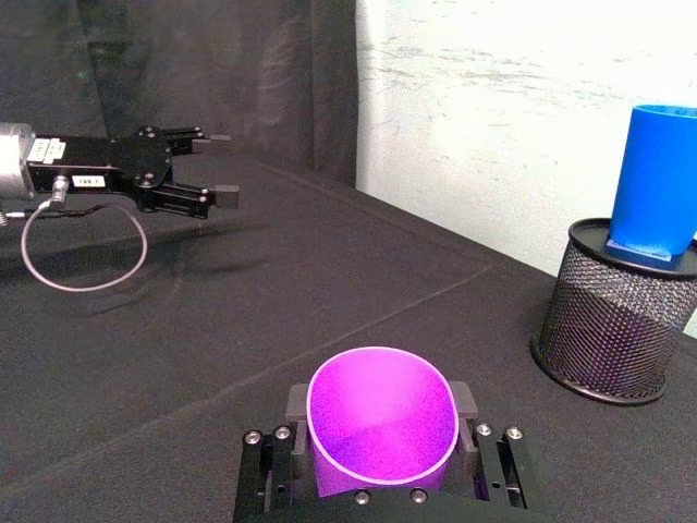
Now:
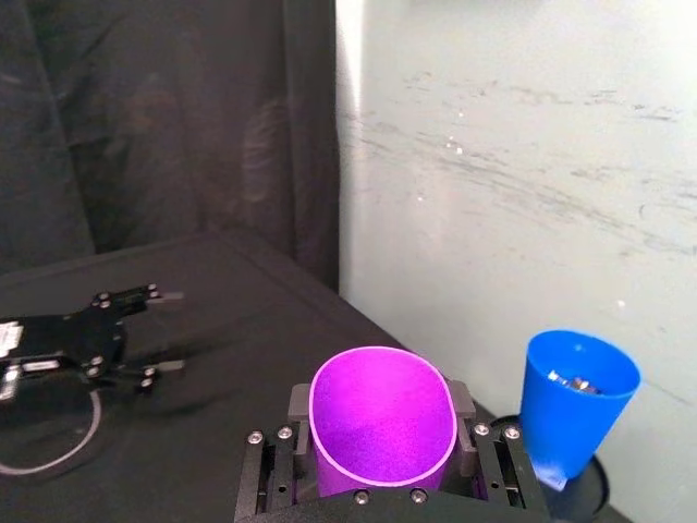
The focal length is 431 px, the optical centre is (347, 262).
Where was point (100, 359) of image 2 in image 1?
[152, 175]
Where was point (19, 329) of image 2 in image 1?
[62, 145]
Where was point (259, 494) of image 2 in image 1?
on the gripper
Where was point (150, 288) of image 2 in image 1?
[196, 129]
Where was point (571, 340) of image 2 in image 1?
[670, 117]
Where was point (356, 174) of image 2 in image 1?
[374, 108]
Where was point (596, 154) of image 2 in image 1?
[642, 34]
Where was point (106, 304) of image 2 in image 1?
[152, 135]
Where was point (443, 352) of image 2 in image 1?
hidden
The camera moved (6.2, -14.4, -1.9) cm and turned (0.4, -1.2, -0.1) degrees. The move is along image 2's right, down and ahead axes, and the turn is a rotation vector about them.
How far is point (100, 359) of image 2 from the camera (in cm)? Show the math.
Same point in image 1: (152, 175)
Lens distortion: small
Without the rotation = (152, 175) rotated by (-0.4, 1.2, 0.1) degrees = (163, 179)
Disparity in y = 179 - 359 = -180 px
Pixels from centre = 179 - 262 = -83 px
Depth = (focal length × move down - pixels from centre × move ahead) / disparity = (431 × (-14.4) - (-83) × (-1.9)) / (-180) = (-6206.4 - 157.7) / (-180) = -6364.1 / (-180) = 35.4 cm
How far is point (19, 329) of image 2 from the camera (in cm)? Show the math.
Same point in image 1: (62, 145)
Lens distortion: small
Without the rotation = (62, 145) rotated by (-0.4, 1.2, 0.1) degrees = (76, 149)
Disparity in y = 149 - 329 = -180 px
Pixels from centre = 149 - 262 = -113 px
Depth = (focal length × move down - pixels from centre × move ahead) / disparity = (431 × (-14.4) - (-113) × (-1.9)) / (-180) = (-6206.4 - 214.7) / (-180) = -6421.1 / (-180) = 35.7 cm
